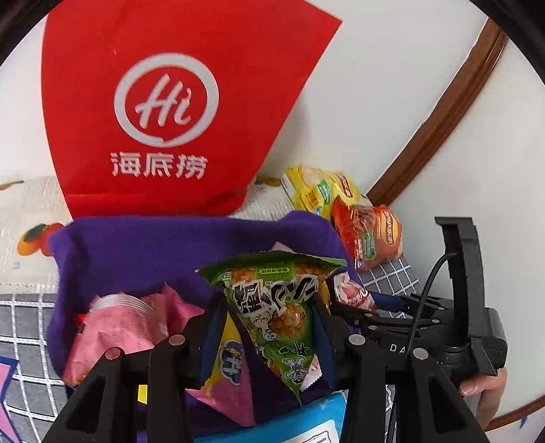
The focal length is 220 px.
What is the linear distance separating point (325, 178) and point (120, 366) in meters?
0.371

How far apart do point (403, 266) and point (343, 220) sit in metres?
0.220

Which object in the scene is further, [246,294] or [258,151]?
[258,151]

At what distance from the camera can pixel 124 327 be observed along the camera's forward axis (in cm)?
9.6

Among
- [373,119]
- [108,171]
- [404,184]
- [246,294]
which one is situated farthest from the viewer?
[404,184]

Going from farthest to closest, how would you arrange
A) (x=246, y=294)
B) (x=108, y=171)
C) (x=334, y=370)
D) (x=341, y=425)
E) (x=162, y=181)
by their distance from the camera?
(x=162, y=181) > (x=108, y=171) > (x=341, y=425) > (x=246, y=294) > (x=334, y=370)

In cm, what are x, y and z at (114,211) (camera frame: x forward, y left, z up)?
(20.0, 17.3, 1.5)

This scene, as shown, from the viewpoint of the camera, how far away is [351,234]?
1.043ft

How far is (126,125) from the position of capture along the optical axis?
0.140 meters

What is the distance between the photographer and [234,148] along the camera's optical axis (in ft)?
0.669

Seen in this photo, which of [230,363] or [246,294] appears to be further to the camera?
[230,363]

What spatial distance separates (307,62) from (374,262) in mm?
309

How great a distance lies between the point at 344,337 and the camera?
0.074 meters

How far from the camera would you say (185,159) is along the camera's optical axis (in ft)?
0.628

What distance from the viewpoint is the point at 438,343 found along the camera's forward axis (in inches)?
3.96

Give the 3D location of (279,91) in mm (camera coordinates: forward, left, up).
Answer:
(167, -7, 113)

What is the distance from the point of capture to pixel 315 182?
1.163 ft

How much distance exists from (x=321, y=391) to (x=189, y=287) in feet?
0.565

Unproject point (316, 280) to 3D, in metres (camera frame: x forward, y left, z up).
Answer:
(0.106, -0.022, -0.029)

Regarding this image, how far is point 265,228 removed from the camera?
0.274 m

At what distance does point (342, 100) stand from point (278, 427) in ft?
1.464

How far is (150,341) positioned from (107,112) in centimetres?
16.8
